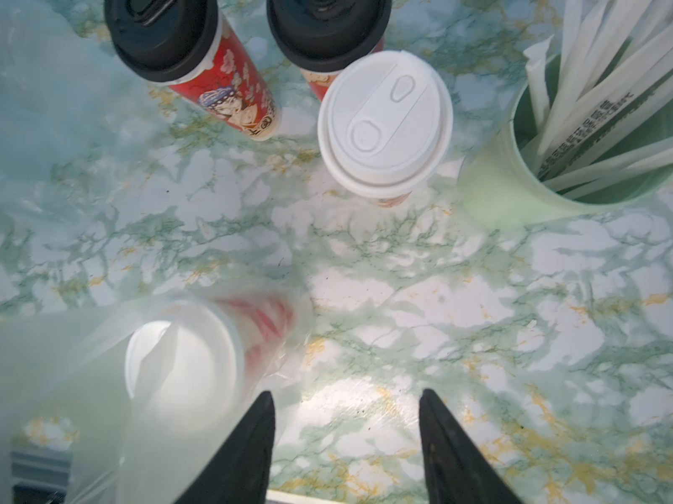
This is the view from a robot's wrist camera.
1. To bring the free white-lid cup @ (385,119) to the green straw cup @ (506,198), is the motion to the right or to the left in the image?
right
2. Looking at the photo, should the gripper move up or down to increase its distance from the free white-lid cup @ (385,119)?
down
3. Answer down or up: on screen, which way is the free white-lid cup @ (385,119) from the green straw cup @ (506,198)?
up
